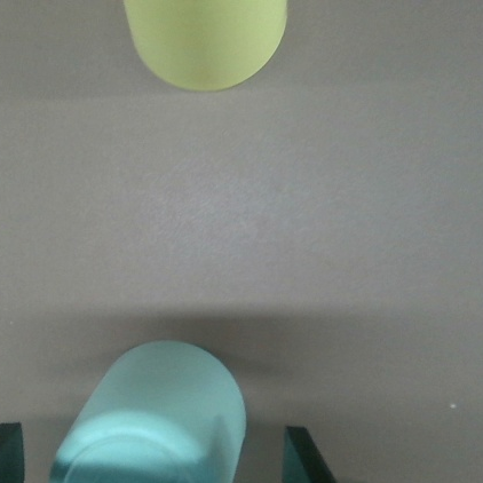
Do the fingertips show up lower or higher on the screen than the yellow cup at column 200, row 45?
Lower.

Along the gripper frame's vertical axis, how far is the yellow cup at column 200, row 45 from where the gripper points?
15.0 centimetres up.

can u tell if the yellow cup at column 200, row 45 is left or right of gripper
Right.

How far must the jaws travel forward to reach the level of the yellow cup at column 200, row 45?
3.1 centimetres.

